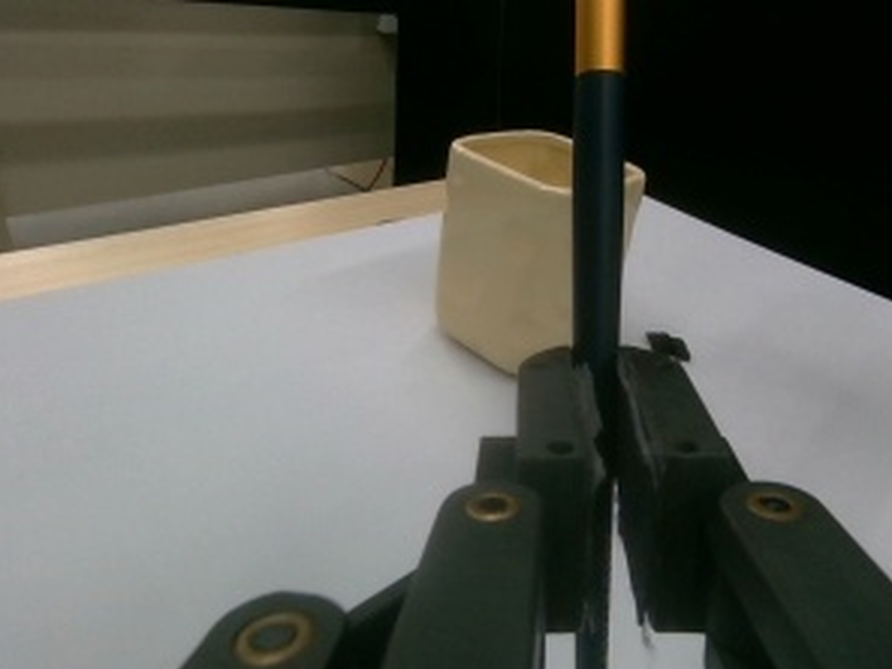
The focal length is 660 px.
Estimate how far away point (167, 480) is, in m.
0.259
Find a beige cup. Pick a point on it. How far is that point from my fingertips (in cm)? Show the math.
Where the fingertips would meet: at (590, 406), depth ~ 11.4 cm
Beige cup: at (504, 272), depth ~ 32.5 cm
Forward = object depth - fingertip depth = 32.5 - 11.4 = 21.1 cm
Right of the fingertips ~ -2.4 cm
Down from the fingertips ~ -5.2 cm
Total distance = sqrt(forward**2 + right**2 + down**2) = sqrt(21.1**2 + (-2.4)**2 + (-5.2)**2) = 21.9 cm
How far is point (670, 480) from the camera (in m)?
0.072
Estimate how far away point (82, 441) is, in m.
0.267
